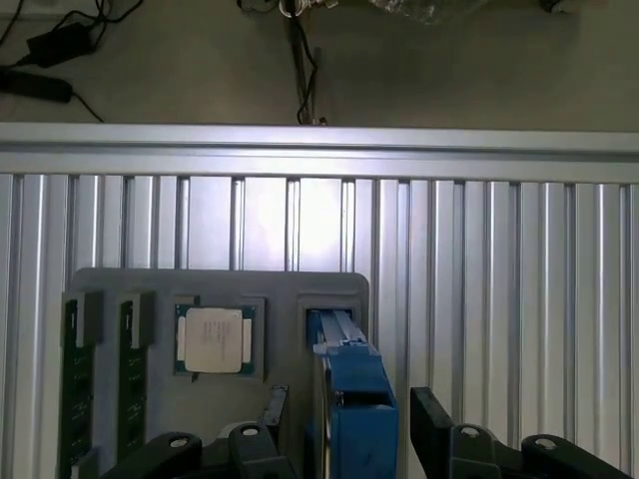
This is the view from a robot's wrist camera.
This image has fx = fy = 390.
farther item, the spot at pixel (91, 82) vs the disk seen at (354, 418) - the spot at pixel (91, 82)
estimated depth of the chip seen at (214, 338) - 25.4 cm
distance from the tray seen at (280, 289) to the disk seen at (354, 418) - 15.9 cm
measured depth of the tray seen at (280, 289) - 26.9 cm
sensor-to-spot at pixel (36, 19) distance - 113.0 cm
